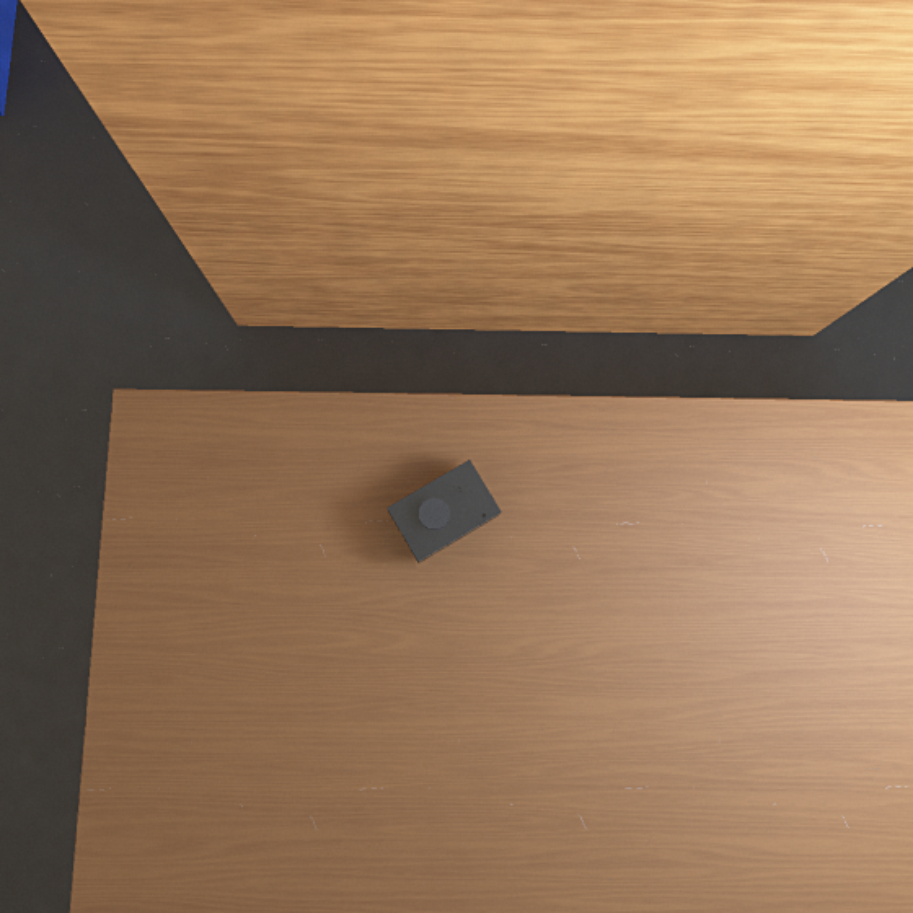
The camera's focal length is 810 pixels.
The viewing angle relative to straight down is 11 degrees.
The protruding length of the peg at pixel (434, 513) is 8 mm.
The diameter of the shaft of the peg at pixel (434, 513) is 40 mm.
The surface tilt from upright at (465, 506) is 90 degrees.
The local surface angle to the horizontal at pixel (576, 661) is 0 degrees.
